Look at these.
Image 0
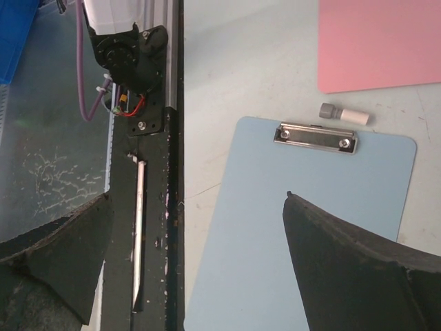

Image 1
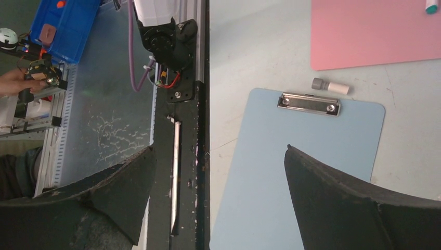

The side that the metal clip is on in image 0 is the right.
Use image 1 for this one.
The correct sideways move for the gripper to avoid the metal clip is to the left.
